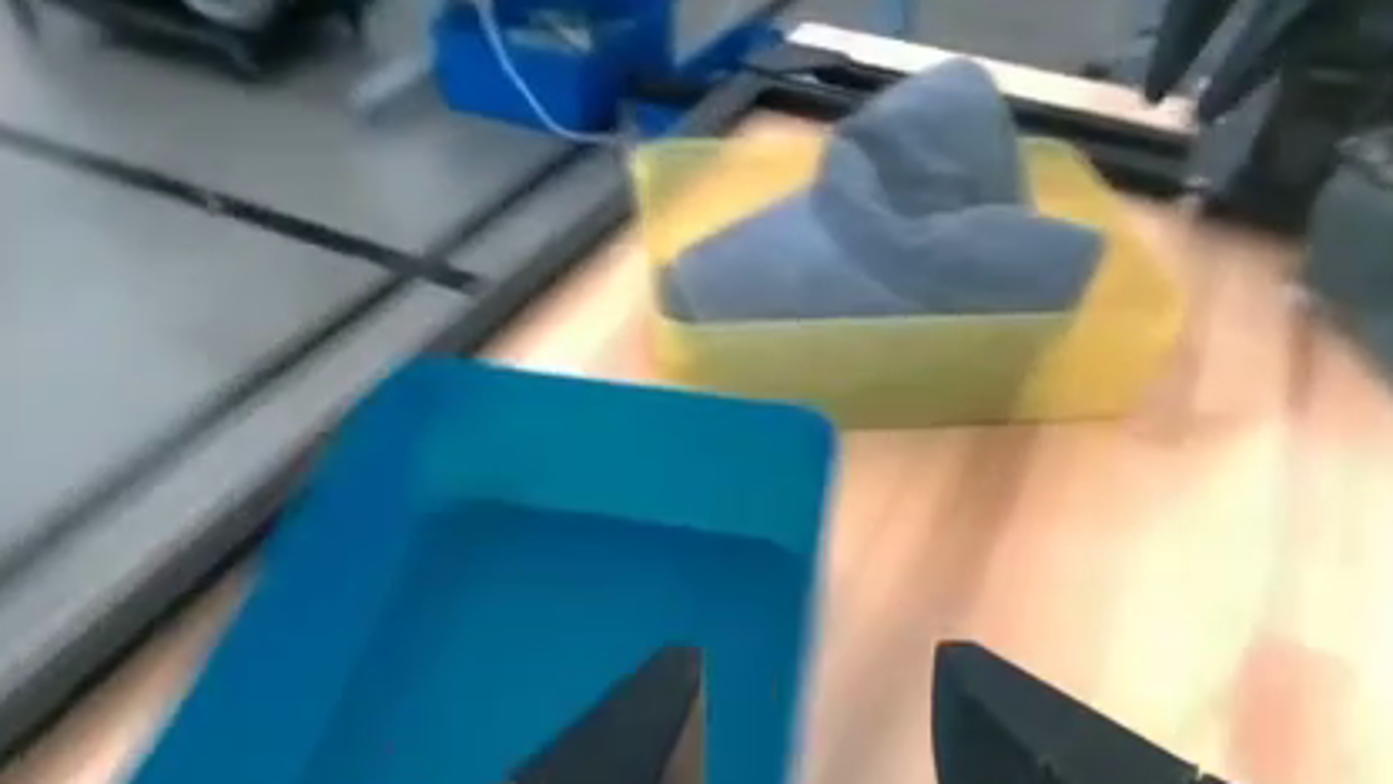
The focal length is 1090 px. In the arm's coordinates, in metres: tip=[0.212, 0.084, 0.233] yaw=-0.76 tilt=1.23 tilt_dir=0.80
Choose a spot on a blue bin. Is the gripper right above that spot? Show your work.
Blue bin: at (483, 634)
Where the gripper would land: below the image
Gap right in the image ≈ -0.098 m
Gap up in the image ≈ 0.230 m
Image right, in the arm's axes = (cos(yaw), sin(yaw)) = (cos(-0.76), sin(-0.76)) = (0.725, -0.689)
Image up, in the arm's axes = (-sin(yaw), cos(yaw)) = (0.689, 0.725)
Move = gap right · image right + gap up · image up = -0.098 · (0.725, -0.689) + 0.230 · (0.689, 0.725) = (0.087, 0.234) m
Target = tip + move = (0.212, 0.084) + (0.087, 0.234) = (0.299, 0.318) m
Length of the move = √(0.087² + 0.234²) = 0.250 m
Lined up (within 0.02 m)? 0.250 ≥ 0.02, so no
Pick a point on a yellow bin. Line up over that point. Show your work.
Yellow bin: at (989, 350)
Where the gripper would land: below the image
Gap right in the image ≈ 0.119 m
Gap up in the image ≈ 0.366 m
Image right, in the arm's axes = (cos(yaw), sin(yaw)) = (cos(-0.76), sin(-0.76)) = (0.725, -0.689)
Image up, in the arm's axes = (-sin(yaw), cos(yaw)) = (0.689, 0.725)
Move = gap right · image right + gap up · image up = 0.119 · (0.725, -0.689) + 0.366 · (0.689, 0.725) = (0.338, 0.183) m
Target = tip + move = (0.212, 0.084) + (0.338, 0.183) = (0.550, 0.267) m
Length of the move = √(0.338² + 0.183²) = 0.384 m
Already lined up (within 0.02 m)? 0.384 ≥ 0.02, so no
